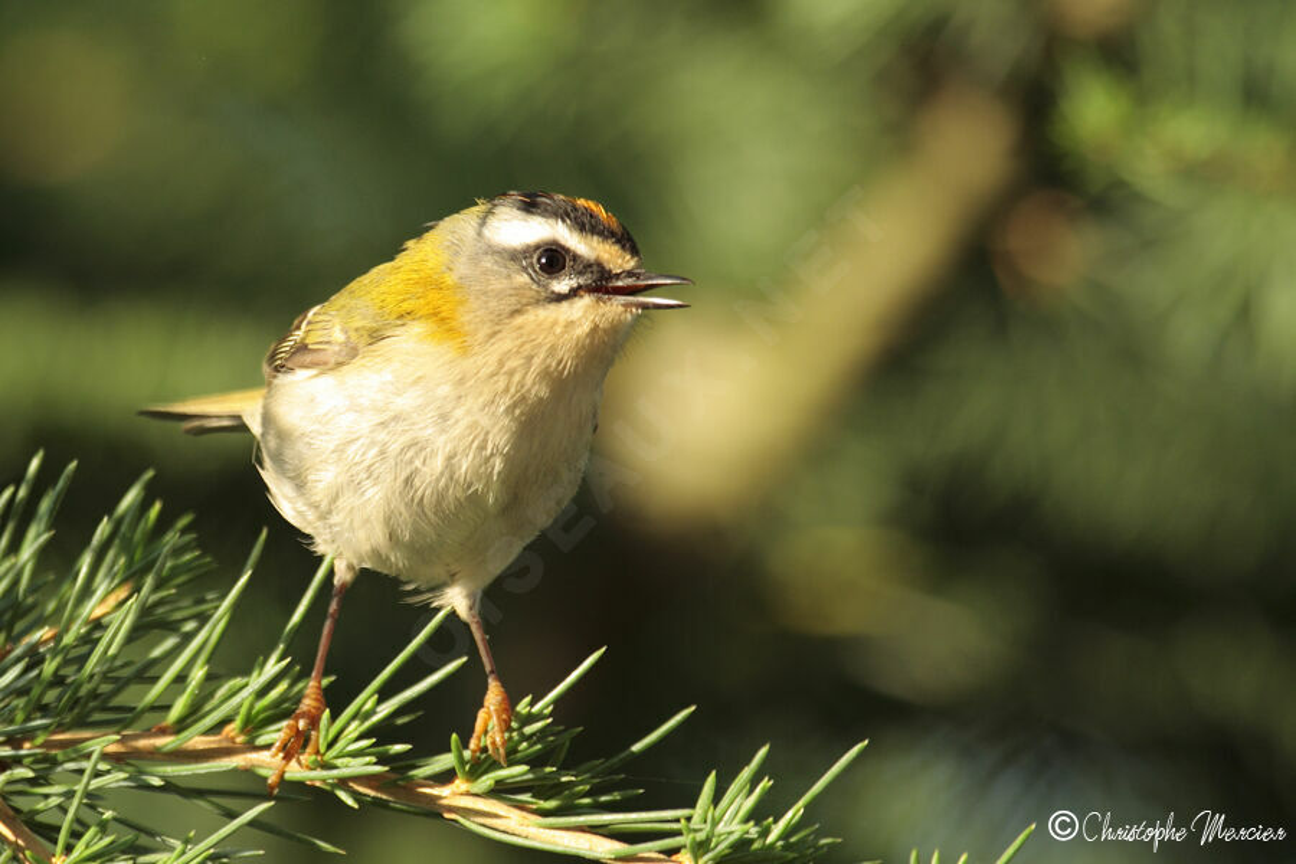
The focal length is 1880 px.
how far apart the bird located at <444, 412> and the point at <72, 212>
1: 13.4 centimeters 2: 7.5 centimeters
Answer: 2
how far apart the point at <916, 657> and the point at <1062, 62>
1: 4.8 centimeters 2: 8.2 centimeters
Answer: 2
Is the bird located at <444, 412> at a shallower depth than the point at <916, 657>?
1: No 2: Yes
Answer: 2
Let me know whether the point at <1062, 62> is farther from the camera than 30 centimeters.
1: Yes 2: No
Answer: 2
